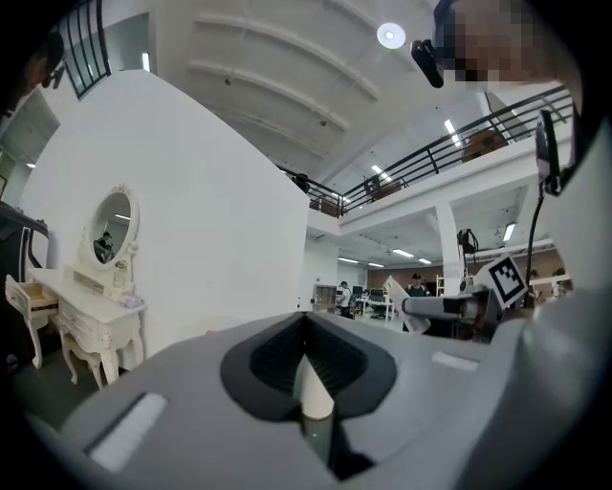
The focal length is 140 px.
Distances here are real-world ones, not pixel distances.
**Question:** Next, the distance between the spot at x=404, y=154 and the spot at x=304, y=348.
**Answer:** The straight-line distance between the spot at x=404, y=154 and the spot at x=304, y=348 is 6.46 meters.

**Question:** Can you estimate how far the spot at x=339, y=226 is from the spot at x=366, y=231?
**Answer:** Between the spot at x=366, y=231 and the spot at x=339, y=226, the distance is 0.73 meters.

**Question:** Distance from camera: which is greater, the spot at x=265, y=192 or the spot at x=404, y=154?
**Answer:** Between the spot at x=265, y=192 and the spot at x=404, y=154, the greater distance from the camera belongs to the spot at x=404, y=154.

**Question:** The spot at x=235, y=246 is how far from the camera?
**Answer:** The spot at x=235, y=246 is at a depth of 1.09 meters.

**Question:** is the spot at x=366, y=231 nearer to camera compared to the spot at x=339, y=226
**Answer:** yes

